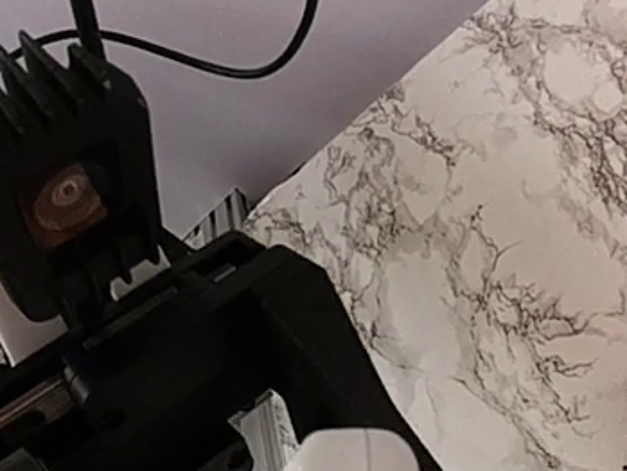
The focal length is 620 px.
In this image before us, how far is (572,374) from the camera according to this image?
0.327m

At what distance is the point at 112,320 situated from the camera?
15.5cm

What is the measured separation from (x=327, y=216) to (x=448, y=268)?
179 mm

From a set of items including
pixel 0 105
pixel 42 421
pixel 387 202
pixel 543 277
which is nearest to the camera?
pixel 0 105

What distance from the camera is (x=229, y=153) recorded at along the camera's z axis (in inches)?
29.10

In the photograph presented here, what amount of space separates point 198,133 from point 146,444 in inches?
23.14

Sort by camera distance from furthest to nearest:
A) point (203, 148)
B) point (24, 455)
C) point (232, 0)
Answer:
1. point (203, 148)
2. point (232, 0)
3. point (24, 455)

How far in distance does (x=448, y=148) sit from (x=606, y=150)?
15.7cm

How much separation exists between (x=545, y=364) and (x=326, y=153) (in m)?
0.385

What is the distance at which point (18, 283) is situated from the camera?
0.113m

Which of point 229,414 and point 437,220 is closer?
point 229,414

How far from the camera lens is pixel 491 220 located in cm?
44.2

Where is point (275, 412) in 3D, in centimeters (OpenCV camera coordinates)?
(-3.0, 14.3, 48.6)

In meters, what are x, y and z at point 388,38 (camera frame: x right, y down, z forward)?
(0.088, -0.227, 0.690)

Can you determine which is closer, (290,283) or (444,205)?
(290,283)

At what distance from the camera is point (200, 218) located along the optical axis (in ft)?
2.575

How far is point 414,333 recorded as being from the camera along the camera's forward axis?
432mm

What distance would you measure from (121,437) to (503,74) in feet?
1.589

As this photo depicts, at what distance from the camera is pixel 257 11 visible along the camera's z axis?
648 millimetres

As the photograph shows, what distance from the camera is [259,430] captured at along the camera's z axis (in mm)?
485

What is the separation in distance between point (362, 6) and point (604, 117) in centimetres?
34.2

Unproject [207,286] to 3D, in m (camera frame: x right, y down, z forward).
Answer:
(-0.028, 0.013, 0.161)

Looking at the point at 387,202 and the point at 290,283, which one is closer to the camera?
the point at 290,283
